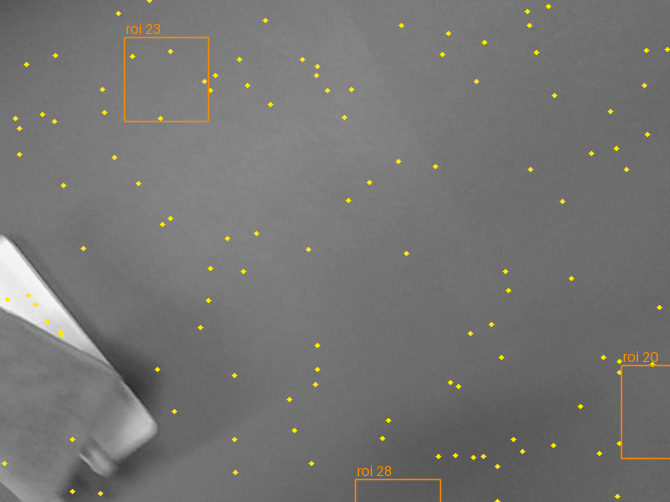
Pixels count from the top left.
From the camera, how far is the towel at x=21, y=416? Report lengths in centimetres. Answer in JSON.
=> {"result_cm": 51}
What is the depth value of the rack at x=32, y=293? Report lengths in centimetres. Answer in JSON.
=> {"result_cm": 63}
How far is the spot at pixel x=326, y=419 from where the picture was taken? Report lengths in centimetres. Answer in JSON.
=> {"result_cm": 64}
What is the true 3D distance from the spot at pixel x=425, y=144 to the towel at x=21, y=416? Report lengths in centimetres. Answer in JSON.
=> {"result_cm": 42}
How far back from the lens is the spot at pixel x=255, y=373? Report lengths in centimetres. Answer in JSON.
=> {"result_cm": 64}
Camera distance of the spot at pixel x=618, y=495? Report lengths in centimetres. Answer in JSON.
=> {"result_cm": 64}
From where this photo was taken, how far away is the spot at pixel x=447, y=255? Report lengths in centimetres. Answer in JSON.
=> {"result_cm": 64}
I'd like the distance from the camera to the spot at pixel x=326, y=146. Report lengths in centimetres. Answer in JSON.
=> {"result_cm": 64}
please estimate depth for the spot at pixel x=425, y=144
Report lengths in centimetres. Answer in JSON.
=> {"result_cm": 64}
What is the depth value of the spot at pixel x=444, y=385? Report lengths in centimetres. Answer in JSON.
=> {"result_cm": 64}
